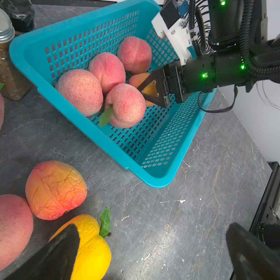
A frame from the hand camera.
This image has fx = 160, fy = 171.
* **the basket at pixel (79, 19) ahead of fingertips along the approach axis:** 9 in.
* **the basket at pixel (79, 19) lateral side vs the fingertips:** Left.
